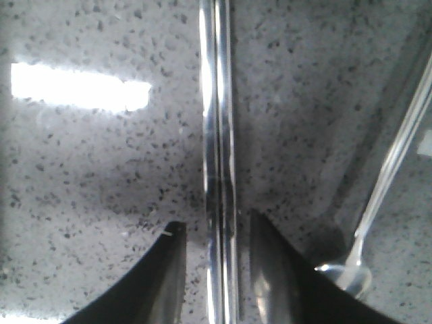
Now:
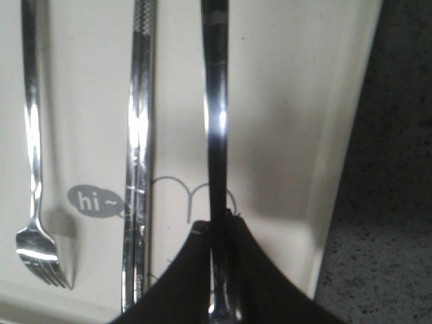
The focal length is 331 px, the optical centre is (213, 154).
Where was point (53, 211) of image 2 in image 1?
out of view
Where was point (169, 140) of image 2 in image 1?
out of view
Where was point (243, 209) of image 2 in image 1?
out of view
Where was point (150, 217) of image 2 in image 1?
out of view
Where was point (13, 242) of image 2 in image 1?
out of view
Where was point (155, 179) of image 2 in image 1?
out of view
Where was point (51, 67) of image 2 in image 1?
out of view
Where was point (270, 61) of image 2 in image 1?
out of view
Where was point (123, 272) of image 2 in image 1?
out of view
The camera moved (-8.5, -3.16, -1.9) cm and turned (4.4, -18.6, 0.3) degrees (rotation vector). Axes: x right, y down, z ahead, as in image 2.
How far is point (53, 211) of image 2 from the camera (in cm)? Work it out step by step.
Match in image 1: out of view, so can't triangulate
Depth by eye ≈ 17.9 cm
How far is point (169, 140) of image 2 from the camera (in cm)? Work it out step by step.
Match in image 1: out of view, so can't triangulate
Depth by eye ≈ 15.3 cm
